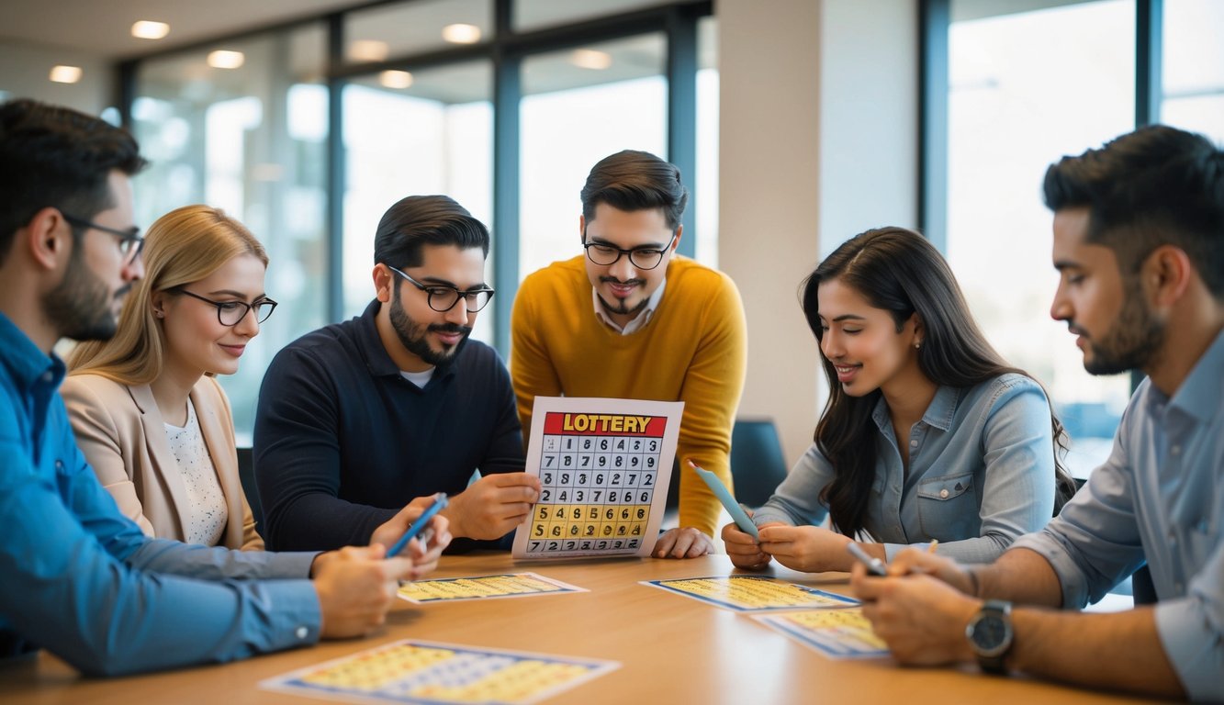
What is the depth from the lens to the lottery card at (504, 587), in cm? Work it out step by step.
Edges: (399, 597), (570, 584)
True size across the line of sight ~ 29.9 cm
Apparent size = sqrt((570 - 399)**2 + (597 - 584)**2) = 171 px
Focal length ~ 1090 px
Depth = focal length * true size / apparent size = 1090 * 29.9 / 171 = 190.6 cm
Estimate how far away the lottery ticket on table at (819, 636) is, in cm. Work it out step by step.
Edges: (750, 615), (889, 653)
True size across the line of sight ~ 20.9 cm
Apparent size = sqrt((889 - 750)**2 + (653 - 615)**2) = 144 px
Depth = focal length * true size / apparent size = 1090 * 20.9 / 144 = 158.2 cm
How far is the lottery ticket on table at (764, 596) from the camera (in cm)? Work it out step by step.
Edges: (642, 582), (858, 604)
True size across the line of sight ~ 37.2 cm
Apparent size = sqrt((858 - 642)**2 + (604 - 582)**2) = 217 px
Depth = focal length * true size / apparent size = 1090 * 37.2 / 217 = 186.9 cm
